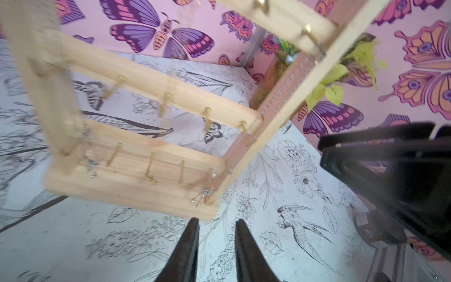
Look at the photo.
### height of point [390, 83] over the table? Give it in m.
0.241 metres

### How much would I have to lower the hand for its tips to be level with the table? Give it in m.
0.172 metres

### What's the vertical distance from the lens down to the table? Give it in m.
0.268 metres

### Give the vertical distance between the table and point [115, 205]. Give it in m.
0.000 metres

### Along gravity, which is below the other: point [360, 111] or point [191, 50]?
point [191, 50]

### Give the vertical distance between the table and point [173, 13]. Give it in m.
0.110 metres

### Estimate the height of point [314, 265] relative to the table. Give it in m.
0.000 metres

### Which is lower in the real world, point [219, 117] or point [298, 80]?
point [219, 117]

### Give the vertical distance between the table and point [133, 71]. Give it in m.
0.180 metres

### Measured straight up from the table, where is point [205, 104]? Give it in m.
0.178 metres

